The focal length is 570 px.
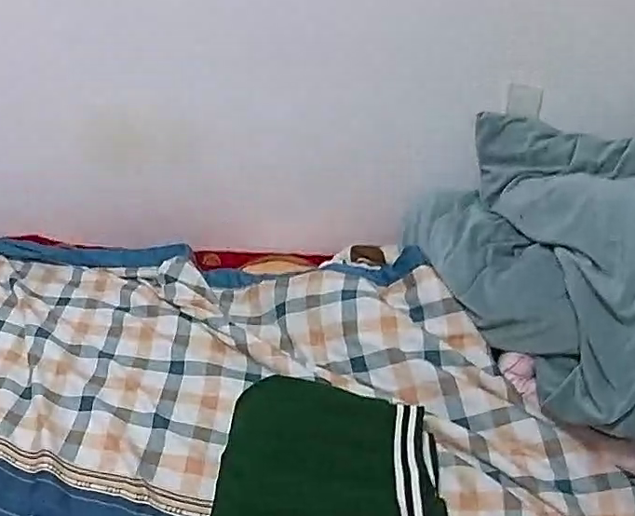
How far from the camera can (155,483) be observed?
29.90 inches

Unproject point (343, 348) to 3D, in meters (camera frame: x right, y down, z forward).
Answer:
(0.045, 0.154, 0.975)

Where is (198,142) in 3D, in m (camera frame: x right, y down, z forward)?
(-0.238, -0.244, 1.166)

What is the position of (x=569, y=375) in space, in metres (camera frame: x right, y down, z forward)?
(0.397, 0.161, 0.818)

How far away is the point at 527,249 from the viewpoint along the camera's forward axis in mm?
963

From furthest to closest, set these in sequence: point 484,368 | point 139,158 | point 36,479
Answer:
point 139,158 > point 484,368 > point 36,479

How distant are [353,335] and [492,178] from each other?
45.5 cm

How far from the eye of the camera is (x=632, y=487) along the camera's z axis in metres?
0.77

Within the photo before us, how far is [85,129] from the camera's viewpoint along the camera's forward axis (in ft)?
3.76

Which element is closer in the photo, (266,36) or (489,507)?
(489,507)

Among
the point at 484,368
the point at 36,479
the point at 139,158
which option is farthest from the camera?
the point at 139,158

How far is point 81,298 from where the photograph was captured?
3.636ft

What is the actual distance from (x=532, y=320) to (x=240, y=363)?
502mm

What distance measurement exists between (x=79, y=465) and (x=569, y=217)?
0.88 metres

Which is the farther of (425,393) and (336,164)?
(336,164)

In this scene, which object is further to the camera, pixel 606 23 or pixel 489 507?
pixel 606 23

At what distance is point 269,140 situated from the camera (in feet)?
3.83

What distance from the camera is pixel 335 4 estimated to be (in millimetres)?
1025

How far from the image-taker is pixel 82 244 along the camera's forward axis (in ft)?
4.20

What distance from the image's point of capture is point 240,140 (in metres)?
1.17

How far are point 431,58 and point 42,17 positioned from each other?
774mm

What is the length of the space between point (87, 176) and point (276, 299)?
1.686 ft

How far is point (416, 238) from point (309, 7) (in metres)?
0.49
